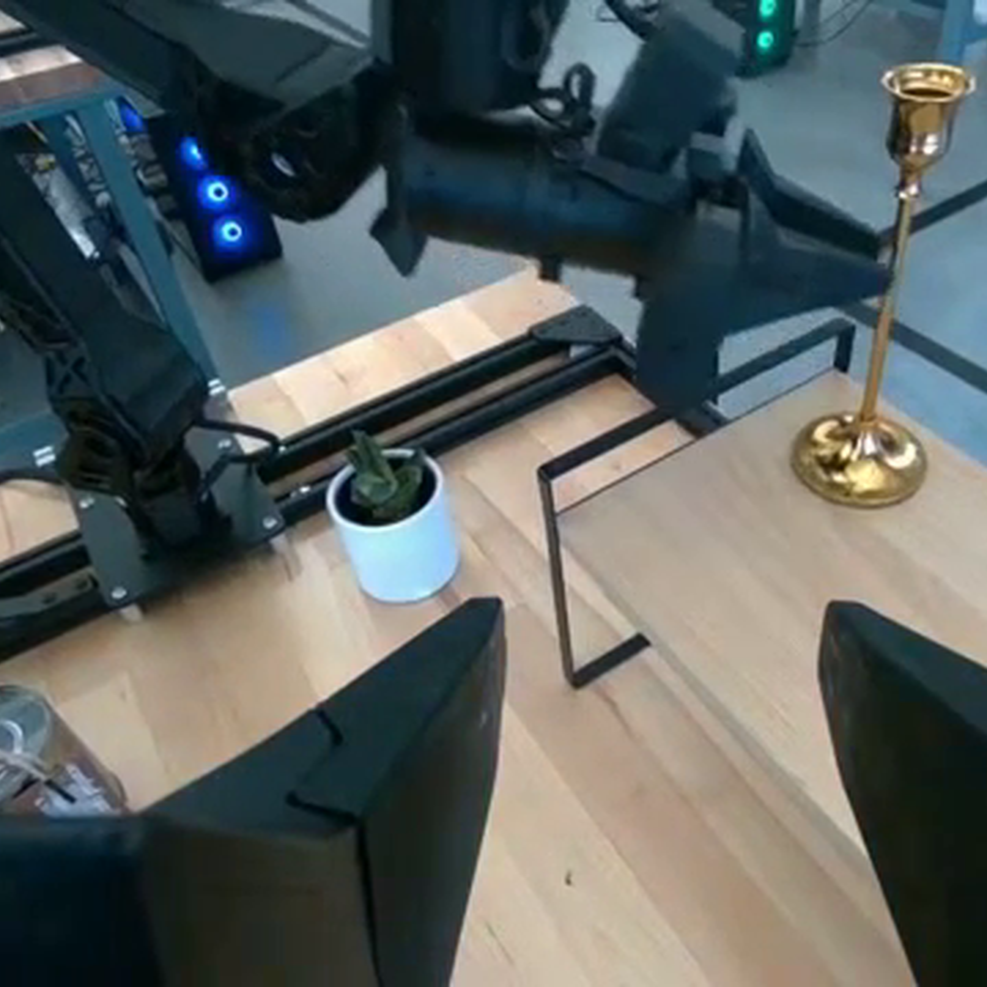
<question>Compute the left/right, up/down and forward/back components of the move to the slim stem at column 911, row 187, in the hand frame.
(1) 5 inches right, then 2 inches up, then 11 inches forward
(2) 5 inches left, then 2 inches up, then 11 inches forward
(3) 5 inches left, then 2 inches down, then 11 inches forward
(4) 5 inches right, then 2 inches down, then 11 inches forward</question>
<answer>1</answer>
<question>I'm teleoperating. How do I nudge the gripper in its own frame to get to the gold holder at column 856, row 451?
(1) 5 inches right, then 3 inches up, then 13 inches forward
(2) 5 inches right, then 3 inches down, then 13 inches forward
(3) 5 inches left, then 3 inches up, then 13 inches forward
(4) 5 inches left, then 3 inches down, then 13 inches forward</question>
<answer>2</answer>
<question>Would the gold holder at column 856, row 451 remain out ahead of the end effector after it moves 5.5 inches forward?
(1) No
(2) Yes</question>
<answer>2</answer>
